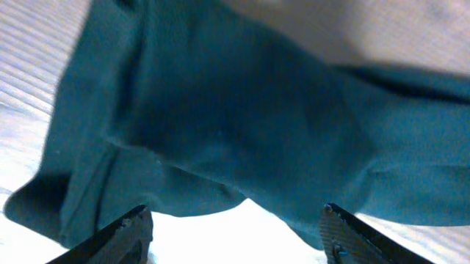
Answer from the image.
Relative to where the gripper currently aims, the dark fabric at column 206, row 118 lies 2.1 centimeters to the left and 0.5 centimeters up.
Measured from the camera, the dark fabric at column 206, row 118 is 17.3 centimeters away.
